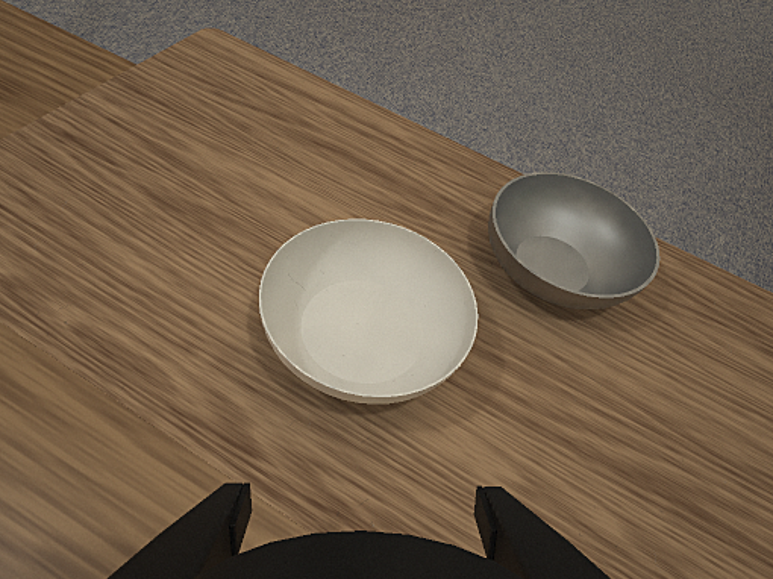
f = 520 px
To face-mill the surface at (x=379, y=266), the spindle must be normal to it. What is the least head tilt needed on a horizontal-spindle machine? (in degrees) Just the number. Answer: 54
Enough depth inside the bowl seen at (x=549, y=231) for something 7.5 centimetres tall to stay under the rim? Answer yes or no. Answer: no
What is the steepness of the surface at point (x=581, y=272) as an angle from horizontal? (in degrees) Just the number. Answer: 1
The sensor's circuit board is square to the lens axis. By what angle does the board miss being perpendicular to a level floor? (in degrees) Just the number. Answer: 50
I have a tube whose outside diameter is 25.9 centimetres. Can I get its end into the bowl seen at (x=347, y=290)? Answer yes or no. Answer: no
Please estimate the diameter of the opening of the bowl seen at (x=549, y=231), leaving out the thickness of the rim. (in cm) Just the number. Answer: 12.7
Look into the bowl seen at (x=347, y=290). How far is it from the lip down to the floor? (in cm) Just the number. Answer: 3.6
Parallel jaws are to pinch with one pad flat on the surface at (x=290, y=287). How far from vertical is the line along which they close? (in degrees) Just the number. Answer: 41
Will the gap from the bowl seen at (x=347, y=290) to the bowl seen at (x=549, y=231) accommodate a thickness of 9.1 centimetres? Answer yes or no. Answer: no
